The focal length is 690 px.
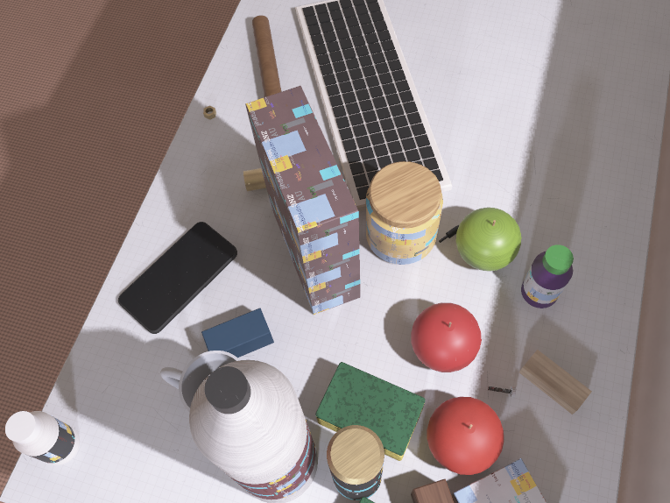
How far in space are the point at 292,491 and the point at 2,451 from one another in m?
1.159

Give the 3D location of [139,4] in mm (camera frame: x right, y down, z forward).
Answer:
(-611, -772, 2169)

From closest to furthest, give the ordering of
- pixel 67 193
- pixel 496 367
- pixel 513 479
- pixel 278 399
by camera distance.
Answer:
pixel 278 399 → pixel 513 479 → pixel 496 367 → pixel 67 193

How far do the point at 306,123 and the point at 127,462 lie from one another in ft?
1.376

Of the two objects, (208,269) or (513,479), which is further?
(208,269)

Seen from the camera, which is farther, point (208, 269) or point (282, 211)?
point (208, 269)

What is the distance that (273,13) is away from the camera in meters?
1.050

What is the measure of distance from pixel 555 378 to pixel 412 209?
0.244 m

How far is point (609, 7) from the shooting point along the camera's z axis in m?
1.027

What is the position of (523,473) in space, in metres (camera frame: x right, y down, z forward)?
(0.195, 0.230, 0.714)

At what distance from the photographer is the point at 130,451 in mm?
771

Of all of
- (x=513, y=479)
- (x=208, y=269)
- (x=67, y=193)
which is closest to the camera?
(x=513, y=479)

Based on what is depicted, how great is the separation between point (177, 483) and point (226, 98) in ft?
1.714

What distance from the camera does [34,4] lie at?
218.8 centimetres

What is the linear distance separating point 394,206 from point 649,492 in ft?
1.336

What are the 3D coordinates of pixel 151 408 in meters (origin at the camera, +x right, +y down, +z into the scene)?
(-0.210, 0.180, 0.791)

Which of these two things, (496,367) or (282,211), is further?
(496,367)

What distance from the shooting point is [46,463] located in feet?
2.523

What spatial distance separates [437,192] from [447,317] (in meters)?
0.141

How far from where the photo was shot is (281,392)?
21.15 inches

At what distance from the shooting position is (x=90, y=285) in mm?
1750

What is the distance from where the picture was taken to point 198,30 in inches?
83.15

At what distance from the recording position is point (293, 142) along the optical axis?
685mm
